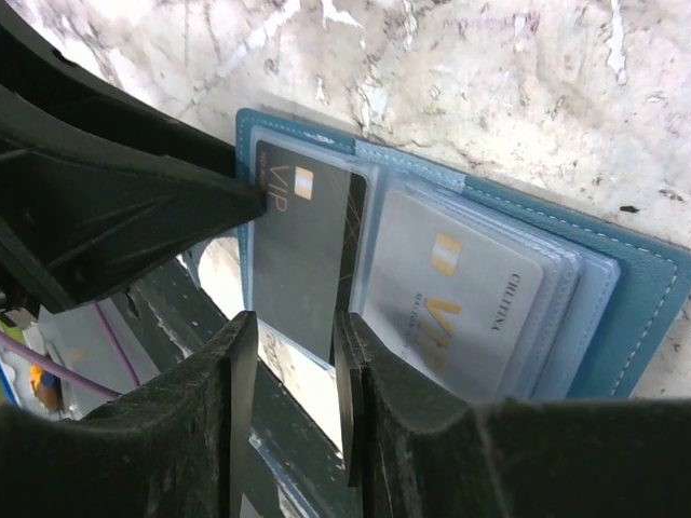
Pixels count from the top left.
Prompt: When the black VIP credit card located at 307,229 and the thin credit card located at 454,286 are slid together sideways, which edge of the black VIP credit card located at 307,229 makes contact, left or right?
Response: Right.

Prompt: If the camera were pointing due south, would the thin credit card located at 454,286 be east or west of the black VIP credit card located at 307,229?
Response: West.

